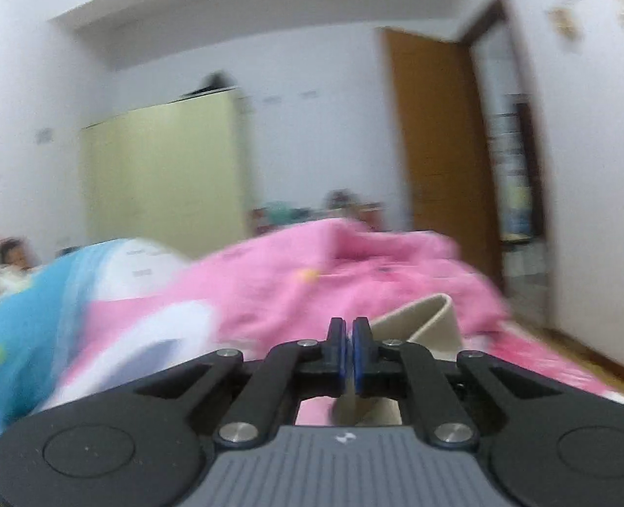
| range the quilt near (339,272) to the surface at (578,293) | 4.5 feet. |
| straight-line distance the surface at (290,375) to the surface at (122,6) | 9.7 feet. |
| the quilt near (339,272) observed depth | 2.4 feet. |
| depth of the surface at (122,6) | 6.4 feet. |
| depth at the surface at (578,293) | 4.6 feet. |
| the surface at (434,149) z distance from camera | 6.9 feet. |
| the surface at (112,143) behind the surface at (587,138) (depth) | 2.9 feet. |
